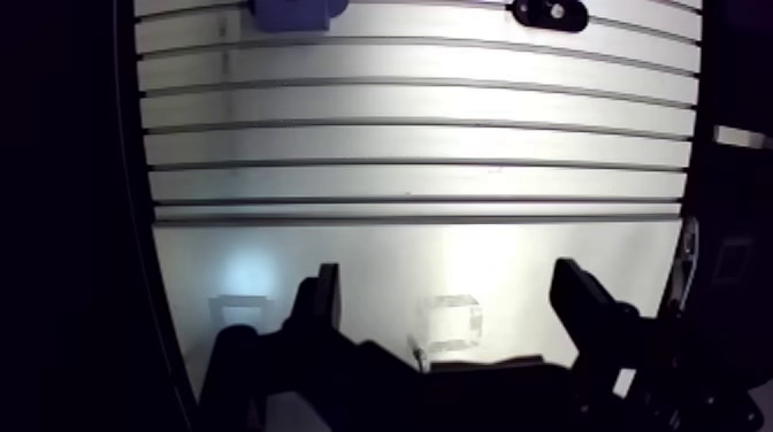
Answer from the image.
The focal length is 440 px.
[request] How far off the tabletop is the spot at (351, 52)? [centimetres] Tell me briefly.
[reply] It's 0.0 cm up.
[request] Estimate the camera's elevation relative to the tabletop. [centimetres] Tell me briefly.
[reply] The camera is at 53.6 cm.
